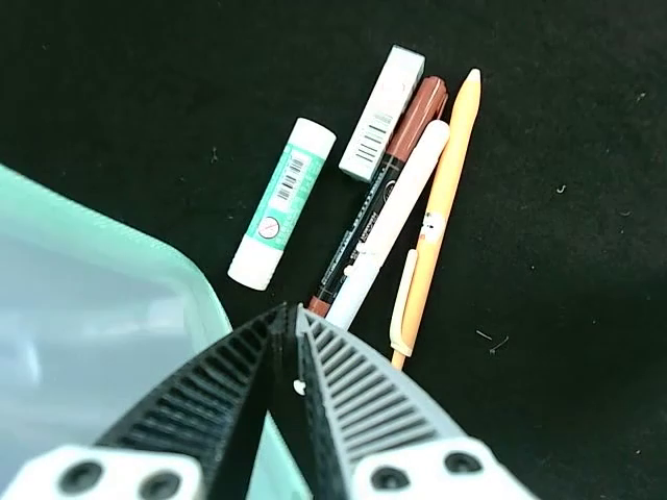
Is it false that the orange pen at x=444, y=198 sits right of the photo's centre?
no
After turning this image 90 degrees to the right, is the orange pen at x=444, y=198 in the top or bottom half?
bottom
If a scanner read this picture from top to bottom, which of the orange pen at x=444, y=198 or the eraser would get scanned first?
the eraser
